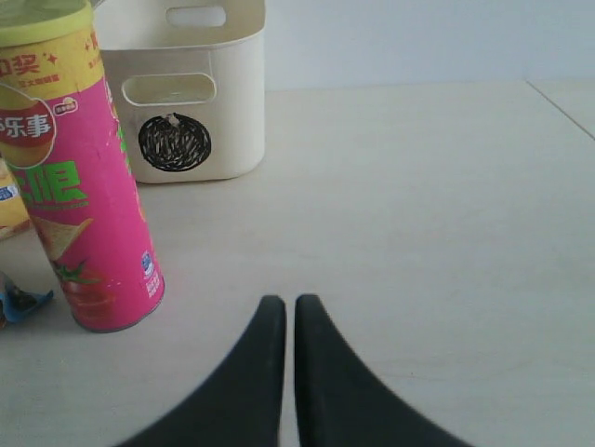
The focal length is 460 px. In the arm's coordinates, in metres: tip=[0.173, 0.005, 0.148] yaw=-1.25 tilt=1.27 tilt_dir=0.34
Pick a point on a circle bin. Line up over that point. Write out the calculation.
Circle bin: pixel (184, 64)
Where the gripper would land: below the image
Error right in the image ≈ -0.093 m
Error up in the image ≈ 0.300 m
Image right, in the arm's axes = (cos(yaw), sin(yaw)) = (cos(-1.25), sin(-1.25)) = (0.315, -0.949)
Image up, in the arm's axes = (-sin(yaw), cos(yaw)) = (0.949, 0.315)
Move = error right × image right + error up × image up = -0.093 × (0.315, -0.949) + 0.300 × (0.949, 0.315) = (0.255, 0.183) m
New position = tip + move = (0.173, 0.005) + (0.255, 0.183) = (0.428, 0.188) m
Length of the move = √(0.255² + 0.183²) = 0.314 m
Lined up before moving (within 0.02 m)? 0.314 ≥ 0.02, so no
